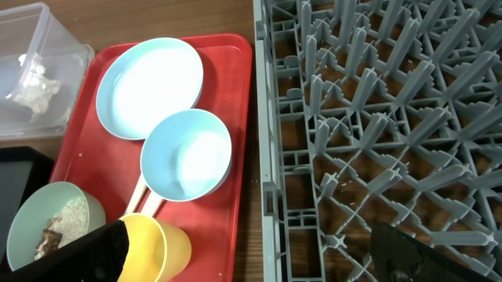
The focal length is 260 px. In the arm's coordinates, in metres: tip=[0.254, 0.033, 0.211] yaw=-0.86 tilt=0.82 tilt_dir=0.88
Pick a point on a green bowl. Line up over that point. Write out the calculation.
Green bowl: pixel (51, 211)
Spot straight below the gripper: (277, 238)
Gap right in the picture ≈ -0.319 m
Gap up in the picture ≈ 0.034 m
Picture right, in the arm's axes = (cos(yaw), sin(yaw)) = (cos(-0.86), sin(-0.86)) = (0.652, -0.758)
Picture up, in the arm's axes = (-sin(yaw), cos(yaw)) = (0.758, 0.652)
Move = gap right × picture right + gap up × picture up = -0.319 × (0.652, -0.758) + 0.034 × (0.758, 0.652) = (-0.182, 0.264) m
Target = tip + move = (0.254, 0.033) + (-0.182, 0.264) = (0.072, 0.297) m
Length of the move = √((-0.182)² + 0.264²) = 0.321 m
Already lined up (within 0.02 m)? 0.321 ≥ 0.02, so no
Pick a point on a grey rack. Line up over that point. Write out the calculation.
Grey rack: pixel (376, 117)
Spot straight below the gripper: (277, 238)
Gap right in the picture ≈ 0.096 m
Gap up in the picture ≈ 0.106 m
Picture right, in the arm's axes = (cos(yaw), sin(yaw)) = (cos(-0.86), sin(-0.86)) = (0.652, -0.758)
Picture up, in the arm's axes = (-sin(yaw), cos(yaw)) = (0.758, 0.652)
Move = gap right × picture right + gap up × picture up = 0.096 × (0.652, -0.758) + 0.106 × (0.758, 0.652) = (0.143, -0.004) m
Target = tip + move = (0.254, 0.033) + (0.143, -0.004) = (0.397, 0.029) m
Length of the move = √(0.143² + (-0.004)²) = 0.143 m
Already lined up (within 0.02 m)? 0.143 ≥ 0.02, so no
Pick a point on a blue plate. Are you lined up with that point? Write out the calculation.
Blue plate: pixel (150, 87)
Spot straight below the gripper: (277, 238)
Gap right in the picture ≈ -0.208 m
Gap up in the picture ≈ 0.233 m
Picture right, in the arm's axes = (cos(yaw), sin(yaw)) = (cos(-0.86), sin(-0.86)) = (0.652, -0.758)
Picture up, in the arm's axes = (-sin(yaw), cos(yaw)) = (0.758, 0.652)
Move = gap right × picture right + gap up × picture up = -0.208 × (0.652, -0.758) + 0.233 × (0.758, 0.652) = (0.041, 0.310) m
Target = tip + move = (0.254, 0.033) + (0.041, 0.310) = (0.295, 0.343) m
Length of the move = √(0.041² + 0.310²) = 0.313 m
Lined up (within 0.02 m)? 0.313 ≥ 0.02, so no
